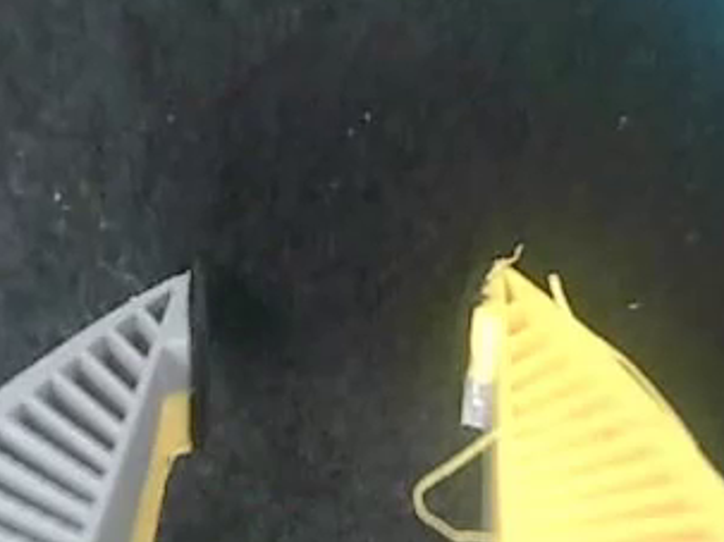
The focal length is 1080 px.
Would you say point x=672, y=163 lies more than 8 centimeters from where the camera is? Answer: Yes
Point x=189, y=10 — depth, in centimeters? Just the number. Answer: 11.4
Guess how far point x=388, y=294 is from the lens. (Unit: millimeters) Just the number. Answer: 126
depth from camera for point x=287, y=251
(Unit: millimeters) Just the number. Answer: 124
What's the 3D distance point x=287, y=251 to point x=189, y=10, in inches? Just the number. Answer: 1.2
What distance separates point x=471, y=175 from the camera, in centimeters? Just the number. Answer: 12.2
